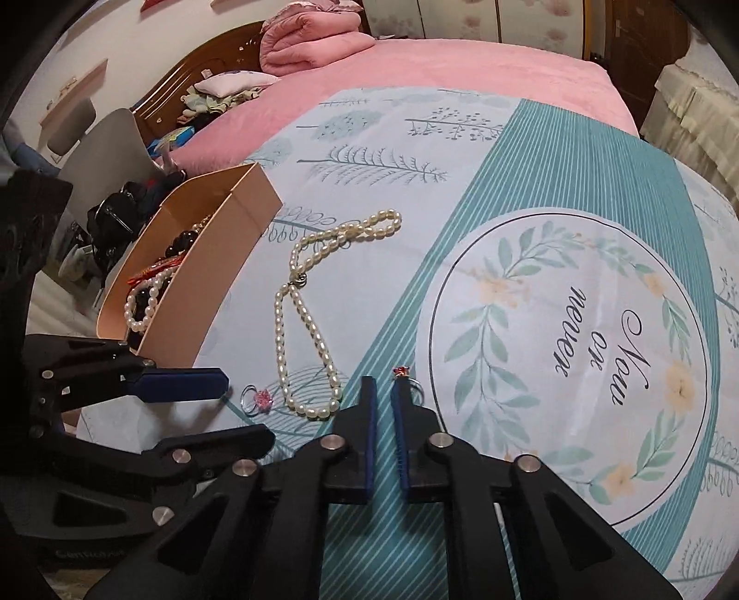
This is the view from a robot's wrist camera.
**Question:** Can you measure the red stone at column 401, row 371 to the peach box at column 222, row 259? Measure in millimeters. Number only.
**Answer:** 147

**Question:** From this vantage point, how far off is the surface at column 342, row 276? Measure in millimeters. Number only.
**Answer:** 169

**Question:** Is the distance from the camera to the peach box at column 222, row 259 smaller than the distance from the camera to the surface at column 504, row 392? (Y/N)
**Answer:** N

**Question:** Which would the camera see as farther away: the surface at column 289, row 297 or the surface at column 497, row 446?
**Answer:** surface at column 289, row 297

